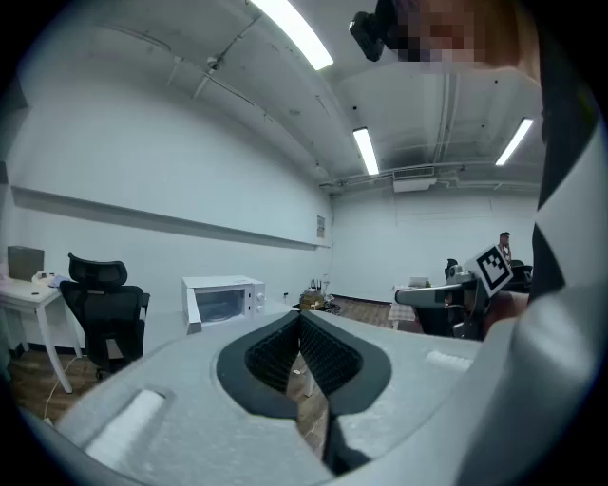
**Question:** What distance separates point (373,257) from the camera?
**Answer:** 343.5 cm

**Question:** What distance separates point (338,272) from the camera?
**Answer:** 392.2 cm

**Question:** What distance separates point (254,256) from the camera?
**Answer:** 215.8 cm

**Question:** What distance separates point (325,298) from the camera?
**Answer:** 344.2 cm

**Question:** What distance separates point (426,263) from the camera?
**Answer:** 268.0 cm

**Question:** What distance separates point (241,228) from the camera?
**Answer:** 185.5 cm

